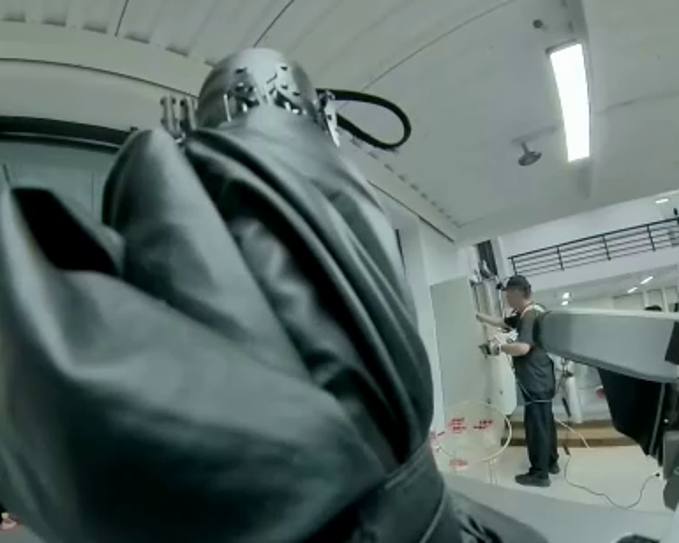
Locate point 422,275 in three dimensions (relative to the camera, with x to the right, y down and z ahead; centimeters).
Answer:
(88.0, 2.8, 280.1)

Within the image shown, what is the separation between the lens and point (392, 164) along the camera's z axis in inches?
99.05

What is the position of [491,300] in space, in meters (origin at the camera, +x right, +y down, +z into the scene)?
(1.521, 0.234, 2.472)

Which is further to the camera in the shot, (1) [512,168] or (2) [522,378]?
(1) [512,168]

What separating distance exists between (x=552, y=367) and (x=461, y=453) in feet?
3.707

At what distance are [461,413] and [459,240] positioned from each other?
2.561 m

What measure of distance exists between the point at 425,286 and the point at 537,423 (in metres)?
1.665

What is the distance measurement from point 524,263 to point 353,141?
557.3cm

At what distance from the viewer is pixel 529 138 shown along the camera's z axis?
2.077 meters

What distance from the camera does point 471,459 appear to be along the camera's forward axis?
1859 millimetres

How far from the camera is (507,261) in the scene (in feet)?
19.613

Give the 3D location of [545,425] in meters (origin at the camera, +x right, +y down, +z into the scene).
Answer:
(1.644, 1.094, 1.525)

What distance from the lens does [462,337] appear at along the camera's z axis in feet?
7.865

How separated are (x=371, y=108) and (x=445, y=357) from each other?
89.26 inches

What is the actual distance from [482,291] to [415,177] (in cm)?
134.4

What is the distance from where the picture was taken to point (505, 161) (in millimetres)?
2435

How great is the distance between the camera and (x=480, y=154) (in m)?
2.364

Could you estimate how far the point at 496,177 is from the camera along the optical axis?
2696 mm

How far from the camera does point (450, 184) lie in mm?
2854

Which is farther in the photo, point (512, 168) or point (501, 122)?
point (512, 168)
